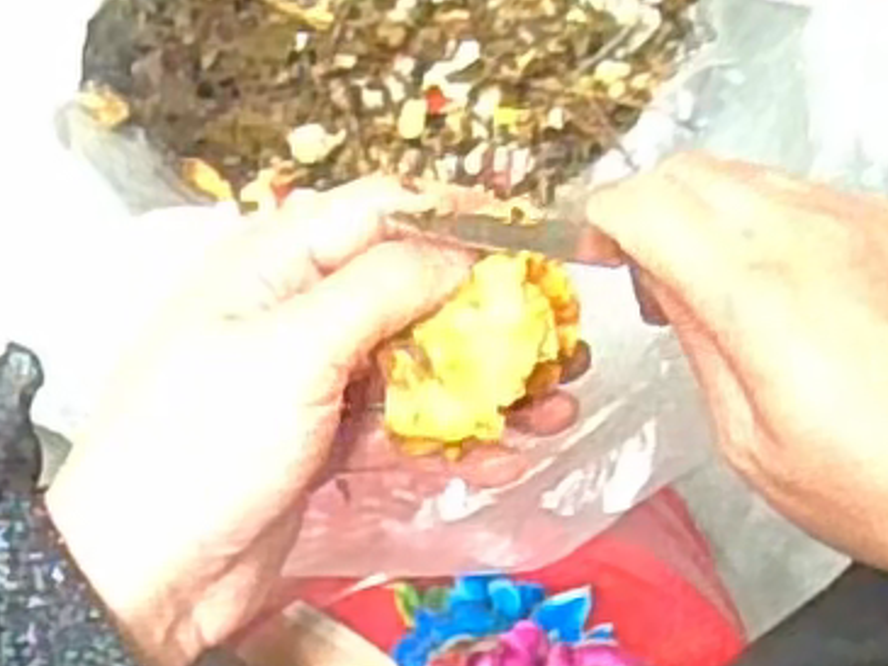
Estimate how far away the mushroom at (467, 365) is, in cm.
33.0
